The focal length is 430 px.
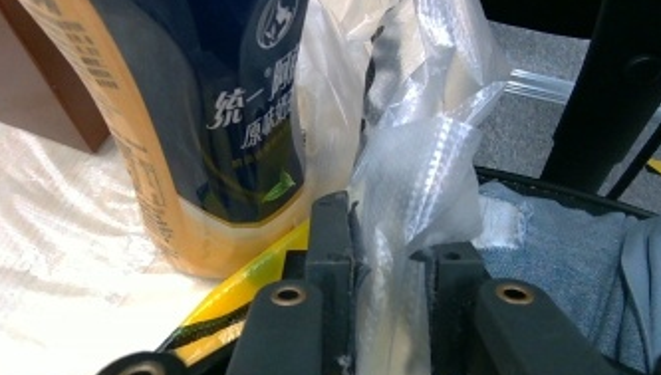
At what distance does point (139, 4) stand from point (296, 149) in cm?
6.8

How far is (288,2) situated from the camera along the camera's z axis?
0.267 ft

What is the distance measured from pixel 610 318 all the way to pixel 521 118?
937 mm

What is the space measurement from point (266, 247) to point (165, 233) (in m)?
0.031

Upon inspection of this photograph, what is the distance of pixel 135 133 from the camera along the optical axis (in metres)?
0.097

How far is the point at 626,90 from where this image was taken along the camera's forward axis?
321mm

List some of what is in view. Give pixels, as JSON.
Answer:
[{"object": "clear film", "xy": [396, 256]}]

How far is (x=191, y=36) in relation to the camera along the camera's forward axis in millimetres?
72

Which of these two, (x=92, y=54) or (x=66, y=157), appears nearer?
(x=92, y=54)

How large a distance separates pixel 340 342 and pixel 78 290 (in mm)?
112

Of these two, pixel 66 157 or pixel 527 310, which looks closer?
pixel 527 310

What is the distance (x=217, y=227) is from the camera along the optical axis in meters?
0.124

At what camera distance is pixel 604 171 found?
1.295 feet

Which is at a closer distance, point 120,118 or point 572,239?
point 120,118

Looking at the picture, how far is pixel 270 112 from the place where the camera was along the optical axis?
0.102 meters

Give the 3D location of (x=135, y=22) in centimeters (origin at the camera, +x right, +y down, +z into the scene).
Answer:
(-3.0, -2.6, 6.8)

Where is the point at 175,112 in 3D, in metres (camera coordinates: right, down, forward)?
(-0.031, -0.015, 0.088)

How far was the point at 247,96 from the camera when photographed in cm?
9.0
